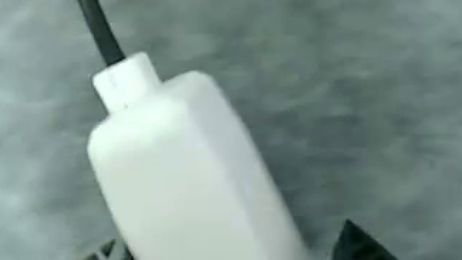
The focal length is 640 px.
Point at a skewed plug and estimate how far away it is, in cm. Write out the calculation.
Position in the image: (192, 205)
Edge pixels: (130, 248), (270, 178)
Size in pixels = √((270 - 130)² + (248 - 178)²) = 157 px
Physical size ≈ 2.8 cm
Distance = focal length × physical size / size in pixels = 640 × 2.8 / 157 = 11.4 cm
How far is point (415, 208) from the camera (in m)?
0.130
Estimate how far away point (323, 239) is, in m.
0.132
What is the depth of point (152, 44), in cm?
13.1
